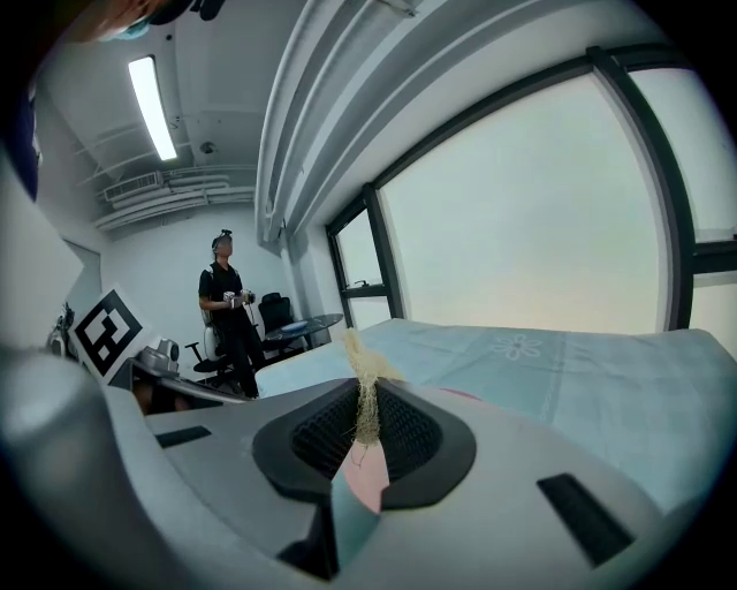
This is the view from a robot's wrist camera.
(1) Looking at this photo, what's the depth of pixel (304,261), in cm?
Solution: 232.8 centimeters
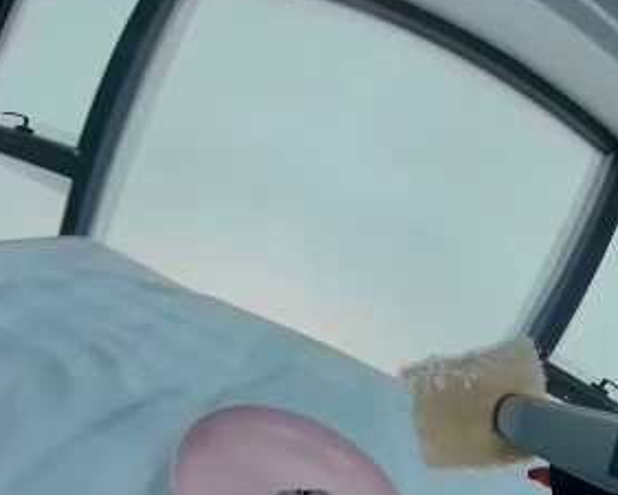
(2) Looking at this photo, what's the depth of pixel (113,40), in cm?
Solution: 112.5 centimeters
